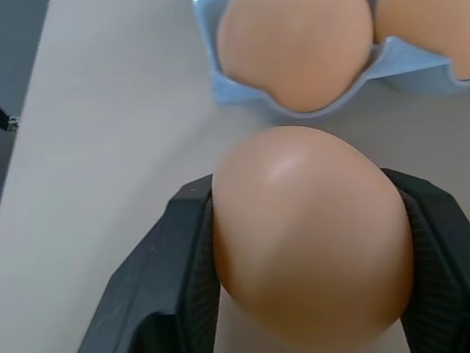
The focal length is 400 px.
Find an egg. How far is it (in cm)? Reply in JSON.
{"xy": [313, 244], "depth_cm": 6.8}
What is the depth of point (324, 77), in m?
0.098
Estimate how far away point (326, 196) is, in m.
0.070
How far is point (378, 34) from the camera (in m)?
0.113
